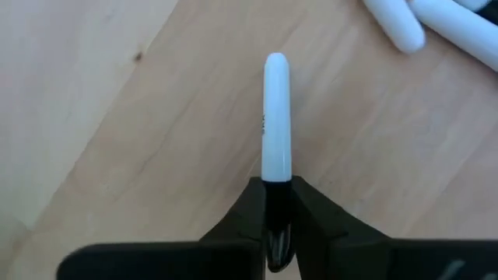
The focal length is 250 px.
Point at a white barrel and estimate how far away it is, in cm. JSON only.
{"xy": [275, 148], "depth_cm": 8.8}
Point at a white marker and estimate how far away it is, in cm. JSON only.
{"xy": [393, 15], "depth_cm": 8.5}
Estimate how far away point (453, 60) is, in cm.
8.7
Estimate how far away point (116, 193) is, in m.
0.097
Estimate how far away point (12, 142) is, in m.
0.096
